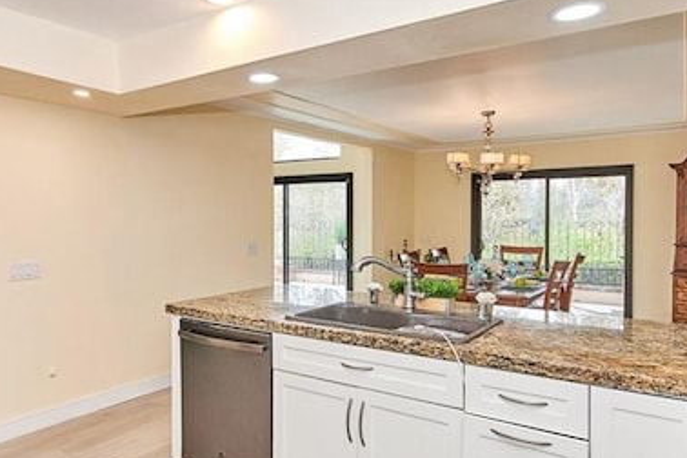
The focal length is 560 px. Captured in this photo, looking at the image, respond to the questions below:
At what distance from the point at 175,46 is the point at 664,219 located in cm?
589

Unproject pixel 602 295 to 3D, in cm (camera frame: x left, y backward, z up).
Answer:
(-314, -718, -83)

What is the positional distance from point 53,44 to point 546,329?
9.37 feet

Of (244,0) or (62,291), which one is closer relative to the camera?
(244,0)

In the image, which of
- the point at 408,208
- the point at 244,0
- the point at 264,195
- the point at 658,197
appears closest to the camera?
the point at 244,0

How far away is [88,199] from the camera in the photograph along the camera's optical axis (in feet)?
12.7

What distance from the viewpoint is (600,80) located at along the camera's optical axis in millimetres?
4457

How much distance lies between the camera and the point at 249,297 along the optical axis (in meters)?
3.12

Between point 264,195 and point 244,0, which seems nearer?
point 244,0

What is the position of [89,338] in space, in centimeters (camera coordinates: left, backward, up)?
(188, -389, -81)

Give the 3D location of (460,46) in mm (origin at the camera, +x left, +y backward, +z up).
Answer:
(-503, -2575, 801)

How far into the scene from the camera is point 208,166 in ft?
15.9

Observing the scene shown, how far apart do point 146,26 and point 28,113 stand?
1.13 m

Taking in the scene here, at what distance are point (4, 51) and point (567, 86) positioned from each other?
12.9ft

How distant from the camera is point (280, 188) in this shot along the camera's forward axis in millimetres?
8248

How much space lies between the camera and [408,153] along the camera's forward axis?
317 inches

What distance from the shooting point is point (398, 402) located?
2.14 m

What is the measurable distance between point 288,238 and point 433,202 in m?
2.13

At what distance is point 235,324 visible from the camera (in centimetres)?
260

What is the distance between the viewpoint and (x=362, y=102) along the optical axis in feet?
16.3

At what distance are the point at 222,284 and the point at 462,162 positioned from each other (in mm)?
2618

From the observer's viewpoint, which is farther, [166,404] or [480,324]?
[166,404]

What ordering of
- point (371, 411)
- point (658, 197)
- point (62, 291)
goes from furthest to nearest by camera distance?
1. point (658, 197)
2. point (62, 291)
3. point (371, 411)
